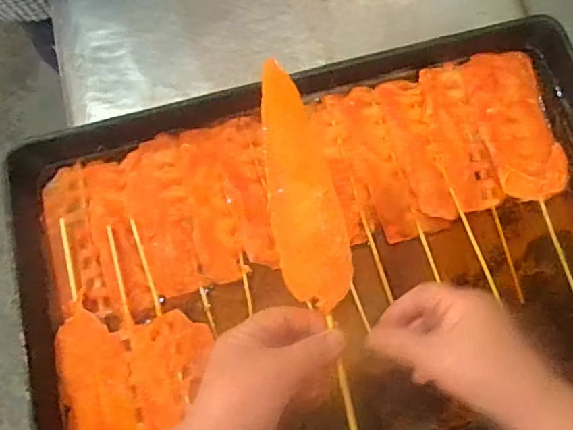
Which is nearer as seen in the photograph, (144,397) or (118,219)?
(144,397)

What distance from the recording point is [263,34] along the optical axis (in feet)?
2.04

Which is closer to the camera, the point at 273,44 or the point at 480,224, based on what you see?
the point at 480,224

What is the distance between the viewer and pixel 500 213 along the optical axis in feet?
1.70

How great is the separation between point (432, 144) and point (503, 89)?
110mm

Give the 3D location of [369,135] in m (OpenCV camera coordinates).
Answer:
(0.092, -0.087, 0.555)

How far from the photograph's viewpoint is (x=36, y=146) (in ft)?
1.85

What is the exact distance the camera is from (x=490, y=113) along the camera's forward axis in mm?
537

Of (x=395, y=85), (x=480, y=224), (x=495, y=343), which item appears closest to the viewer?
(x=495, y=343)

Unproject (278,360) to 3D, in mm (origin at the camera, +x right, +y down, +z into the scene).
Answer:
(-5, 94, 332)

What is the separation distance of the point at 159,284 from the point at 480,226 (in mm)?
332

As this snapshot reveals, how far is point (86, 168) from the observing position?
0.58 meters

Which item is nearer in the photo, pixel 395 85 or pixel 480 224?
pixel 480 224

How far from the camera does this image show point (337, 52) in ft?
2.02

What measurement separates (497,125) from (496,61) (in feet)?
0.28

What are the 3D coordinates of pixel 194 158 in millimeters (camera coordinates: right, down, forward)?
(-94, -59, 558)

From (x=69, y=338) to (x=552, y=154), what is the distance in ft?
1.72

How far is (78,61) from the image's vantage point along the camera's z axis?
0.66 m

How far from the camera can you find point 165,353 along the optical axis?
49.3 centimetres

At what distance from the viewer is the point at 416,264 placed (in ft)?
1.66

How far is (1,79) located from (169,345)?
4.954 ft

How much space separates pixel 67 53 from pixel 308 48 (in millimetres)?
288

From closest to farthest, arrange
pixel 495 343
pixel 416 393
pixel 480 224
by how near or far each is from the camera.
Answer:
pixel 495 343
pixel 416 393
pixel 480 224
